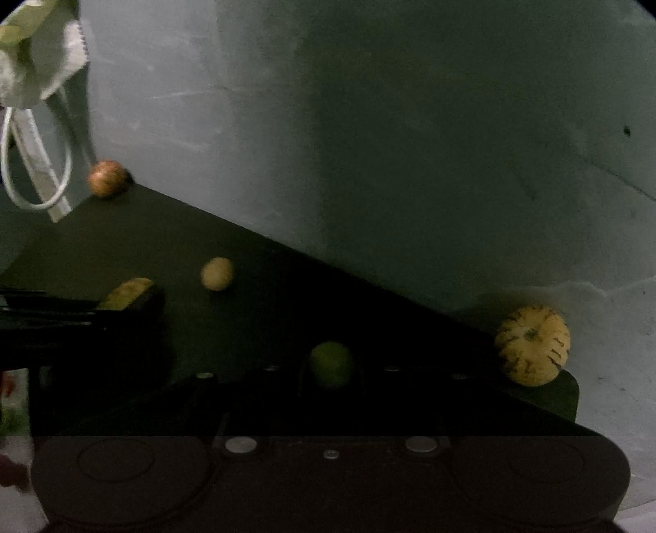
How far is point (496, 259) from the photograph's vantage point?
0.17 metres

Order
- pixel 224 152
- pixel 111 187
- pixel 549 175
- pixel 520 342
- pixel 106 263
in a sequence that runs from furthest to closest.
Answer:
1. pixel 111 187
2. pixel 106 263
3. pixel 224 152
4. pixel 520 342
5. pixel 549 175

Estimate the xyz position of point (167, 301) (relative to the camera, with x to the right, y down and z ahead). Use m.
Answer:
(-0.144, 0.018, 0.239)

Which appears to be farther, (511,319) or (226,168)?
(226,168)

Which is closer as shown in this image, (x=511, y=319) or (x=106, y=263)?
(x=511, y=319)

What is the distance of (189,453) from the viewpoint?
4.9cm

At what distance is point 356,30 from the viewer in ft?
0.41

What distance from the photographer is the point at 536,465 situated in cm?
4.2

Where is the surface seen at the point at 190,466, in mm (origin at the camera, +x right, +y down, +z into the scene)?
(-26, 34, 45)

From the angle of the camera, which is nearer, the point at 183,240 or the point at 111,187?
the point at 183,240

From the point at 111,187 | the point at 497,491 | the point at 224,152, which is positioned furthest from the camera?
the point at 111,187

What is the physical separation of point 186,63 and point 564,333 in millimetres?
350

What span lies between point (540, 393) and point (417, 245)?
5.56 inches

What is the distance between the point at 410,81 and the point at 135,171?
0.44m

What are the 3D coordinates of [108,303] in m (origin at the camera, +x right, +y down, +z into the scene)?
(-0.167, 0.016, 0.183)

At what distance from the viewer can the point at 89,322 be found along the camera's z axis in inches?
5.25

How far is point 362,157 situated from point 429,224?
0.06 m

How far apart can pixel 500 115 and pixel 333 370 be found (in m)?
0.15

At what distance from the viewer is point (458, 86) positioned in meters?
0.12

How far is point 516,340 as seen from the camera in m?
0.16

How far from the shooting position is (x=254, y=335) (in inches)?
8.50

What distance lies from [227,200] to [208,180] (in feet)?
0.10

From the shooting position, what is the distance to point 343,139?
0.18 metres
